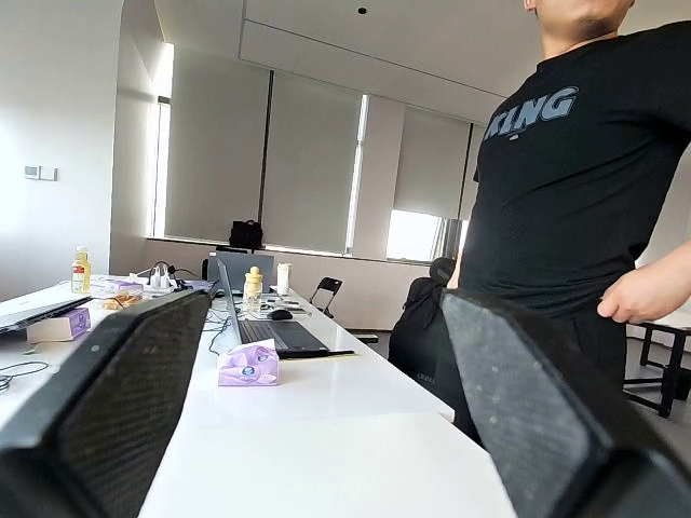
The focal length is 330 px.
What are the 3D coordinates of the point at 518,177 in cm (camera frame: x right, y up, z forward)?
(38.5, 21.1, 68.4)

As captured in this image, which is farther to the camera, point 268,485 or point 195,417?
point 195,417

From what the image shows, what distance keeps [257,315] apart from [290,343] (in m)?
0.371

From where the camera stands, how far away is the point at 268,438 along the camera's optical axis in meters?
0.496

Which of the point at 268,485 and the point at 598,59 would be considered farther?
the point at 598,59

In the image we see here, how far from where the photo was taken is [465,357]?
8.7cm

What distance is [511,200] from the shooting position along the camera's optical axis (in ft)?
2.302

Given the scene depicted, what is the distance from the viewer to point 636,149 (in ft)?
1.803

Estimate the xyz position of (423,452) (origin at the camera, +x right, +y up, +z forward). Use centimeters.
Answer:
(13.7, -26.7, 50.3)

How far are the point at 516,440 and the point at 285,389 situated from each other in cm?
64.5

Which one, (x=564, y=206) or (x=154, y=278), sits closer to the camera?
(x=564, y=206)

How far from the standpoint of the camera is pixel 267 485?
40.1 cm

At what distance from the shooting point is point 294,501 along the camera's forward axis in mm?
380

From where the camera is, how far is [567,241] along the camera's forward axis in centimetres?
61.7

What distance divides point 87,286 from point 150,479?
160.9 centimetres

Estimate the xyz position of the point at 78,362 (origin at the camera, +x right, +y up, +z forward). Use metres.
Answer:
(-0.047, -0.015, 0.061)

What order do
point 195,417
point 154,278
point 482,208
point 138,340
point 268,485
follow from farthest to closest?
point 154,278 > point 482,208 > point 195,417 > point 268,485 > point 138,340

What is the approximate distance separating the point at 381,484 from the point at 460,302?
1.390 ft

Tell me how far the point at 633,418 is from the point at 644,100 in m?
0.724

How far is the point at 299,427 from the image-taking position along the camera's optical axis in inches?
21.08

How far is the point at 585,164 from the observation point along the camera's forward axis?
58.6cm

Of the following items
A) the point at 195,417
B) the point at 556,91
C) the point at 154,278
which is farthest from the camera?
the point at 154,278

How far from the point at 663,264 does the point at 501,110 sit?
1.533 feet
